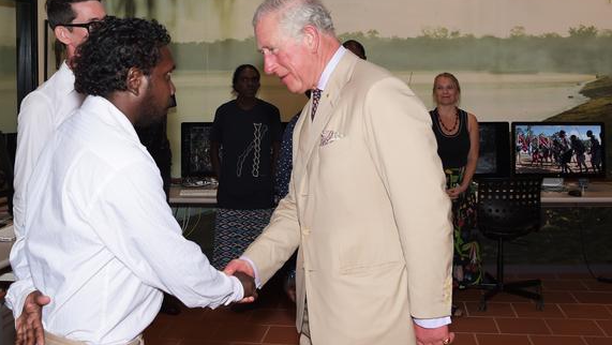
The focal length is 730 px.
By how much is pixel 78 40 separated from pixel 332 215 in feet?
4.77

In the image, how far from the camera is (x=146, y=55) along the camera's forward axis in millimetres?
1769

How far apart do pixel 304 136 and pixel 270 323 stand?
114 inches

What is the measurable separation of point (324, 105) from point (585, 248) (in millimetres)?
4904

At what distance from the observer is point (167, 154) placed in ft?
17.0

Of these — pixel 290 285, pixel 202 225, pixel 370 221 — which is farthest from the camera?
pixel 202 225

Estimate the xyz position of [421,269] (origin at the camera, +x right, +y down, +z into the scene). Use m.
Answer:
(0.32, 0.26, 1.99)

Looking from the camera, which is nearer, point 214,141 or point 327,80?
point 327,80

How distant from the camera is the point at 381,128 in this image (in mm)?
1973

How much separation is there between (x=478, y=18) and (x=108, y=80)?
5025mm

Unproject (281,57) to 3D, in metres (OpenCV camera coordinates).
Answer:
(-0.08, -0.35, 2.22)

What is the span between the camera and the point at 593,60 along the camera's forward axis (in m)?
6.18

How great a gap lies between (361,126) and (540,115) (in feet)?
15.2

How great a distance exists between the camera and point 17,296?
1934 mm

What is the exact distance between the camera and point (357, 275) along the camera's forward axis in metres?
2.07

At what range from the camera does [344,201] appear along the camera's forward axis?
2.05 m

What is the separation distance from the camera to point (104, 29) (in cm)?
177

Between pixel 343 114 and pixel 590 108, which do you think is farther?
pixel 590 108

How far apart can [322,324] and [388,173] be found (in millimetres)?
514

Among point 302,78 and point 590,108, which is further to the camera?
point 590,108

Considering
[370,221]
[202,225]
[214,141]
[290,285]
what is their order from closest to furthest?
[370,221], [290,285], [214,141], [202,225]

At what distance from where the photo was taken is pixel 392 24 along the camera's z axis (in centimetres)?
628

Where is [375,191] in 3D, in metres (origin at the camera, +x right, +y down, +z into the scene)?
(0.20, 0.05, 2.04)
